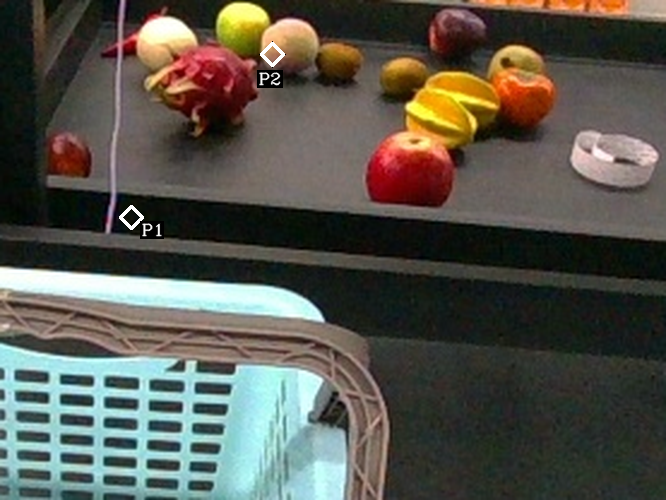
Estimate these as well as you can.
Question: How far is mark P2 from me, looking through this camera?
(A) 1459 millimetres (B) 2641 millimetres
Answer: (A) 1459 millimetres

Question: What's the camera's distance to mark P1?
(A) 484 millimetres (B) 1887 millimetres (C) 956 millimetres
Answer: (C) 956 millimetres

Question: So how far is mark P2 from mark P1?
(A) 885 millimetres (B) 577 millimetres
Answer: (B) 577 millimetres

